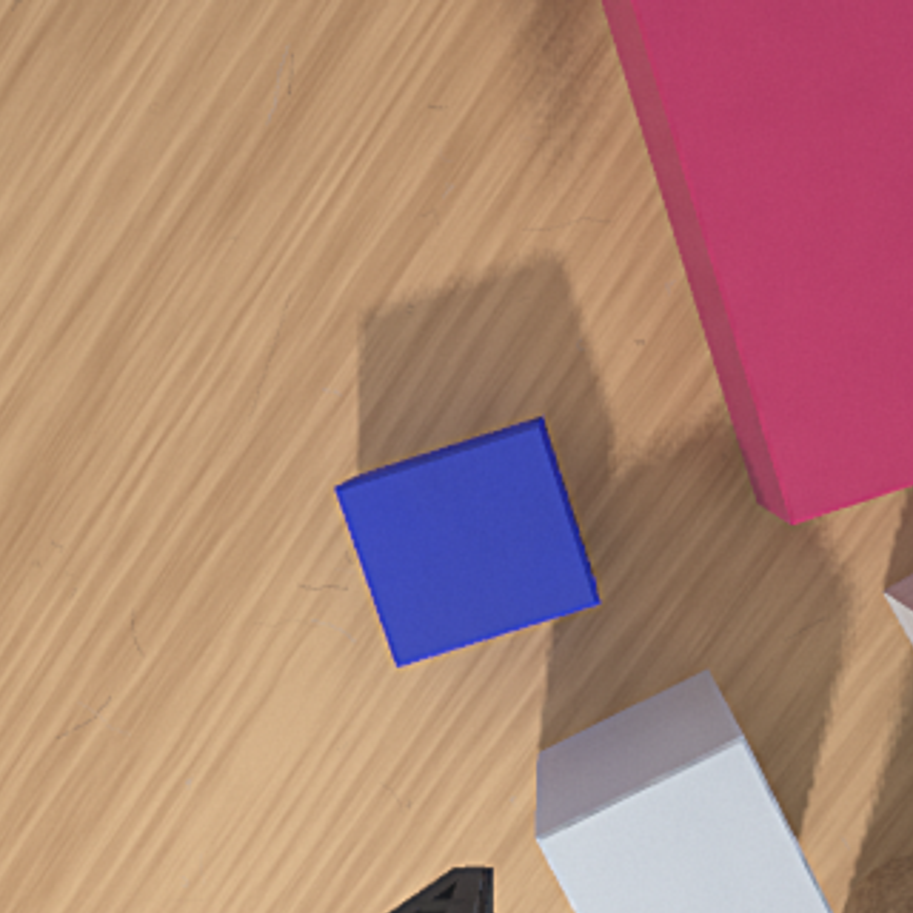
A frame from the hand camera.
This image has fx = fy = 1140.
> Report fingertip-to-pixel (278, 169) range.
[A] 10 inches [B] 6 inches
[B] 6 inches
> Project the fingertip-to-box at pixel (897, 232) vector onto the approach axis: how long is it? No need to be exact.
2 inches
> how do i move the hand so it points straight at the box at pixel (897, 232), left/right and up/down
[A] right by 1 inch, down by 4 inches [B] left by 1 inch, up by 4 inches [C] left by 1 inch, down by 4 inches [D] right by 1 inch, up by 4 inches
[D] right by 1 inch, up by 4 inches
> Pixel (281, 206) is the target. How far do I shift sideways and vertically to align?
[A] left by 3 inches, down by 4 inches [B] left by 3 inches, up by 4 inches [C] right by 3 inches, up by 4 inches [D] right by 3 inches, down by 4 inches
[B] left by 3 inches, up by 4 inches
